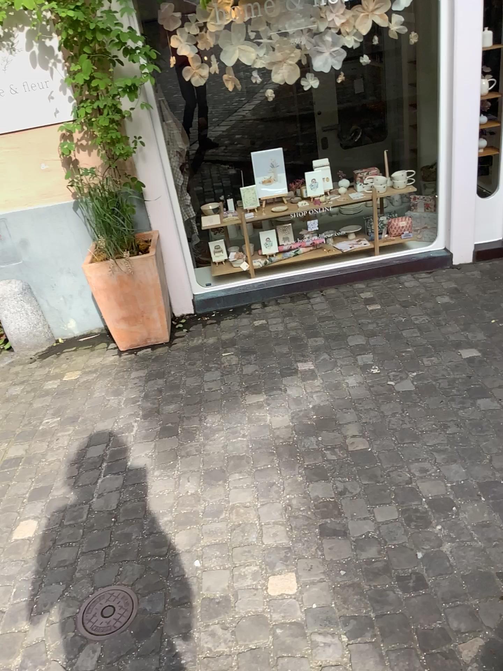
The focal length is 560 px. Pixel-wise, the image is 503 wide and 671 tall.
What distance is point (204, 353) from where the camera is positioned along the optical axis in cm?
330

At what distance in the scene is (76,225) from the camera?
350 cm

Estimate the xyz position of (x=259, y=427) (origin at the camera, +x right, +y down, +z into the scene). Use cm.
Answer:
(4, 45, 254)

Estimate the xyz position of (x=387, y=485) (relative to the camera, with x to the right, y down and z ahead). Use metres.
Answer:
(0.52, 0.59, 2.11)

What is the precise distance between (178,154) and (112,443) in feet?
9.44

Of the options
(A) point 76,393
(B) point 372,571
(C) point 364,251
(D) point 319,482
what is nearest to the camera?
(B) point 372,571

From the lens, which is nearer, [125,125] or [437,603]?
[437,603]

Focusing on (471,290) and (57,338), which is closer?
(471,290)

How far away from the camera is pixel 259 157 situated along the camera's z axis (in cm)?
400

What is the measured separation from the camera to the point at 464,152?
3.47 meters

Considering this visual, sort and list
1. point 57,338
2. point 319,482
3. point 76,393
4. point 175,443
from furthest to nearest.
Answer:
point 57,338
point 76,393
point 175,443
point 319,482

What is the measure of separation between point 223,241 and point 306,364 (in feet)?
5.14

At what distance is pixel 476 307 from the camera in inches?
131

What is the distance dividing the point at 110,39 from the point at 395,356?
7.12 feet

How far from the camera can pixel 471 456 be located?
2191 mm

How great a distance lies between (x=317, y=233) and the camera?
4.29 meters

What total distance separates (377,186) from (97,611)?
10.5ft

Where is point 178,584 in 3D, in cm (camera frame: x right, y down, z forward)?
(-23, 82, 179)

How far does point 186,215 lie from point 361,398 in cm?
253

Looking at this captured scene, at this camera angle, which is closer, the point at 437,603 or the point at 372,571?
the point at 437,603

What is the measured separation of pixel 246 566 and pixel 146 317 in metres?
1.88

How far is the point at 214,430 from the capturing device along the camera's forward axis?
2.57 metres

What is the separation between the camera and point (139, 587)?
5.91 ft
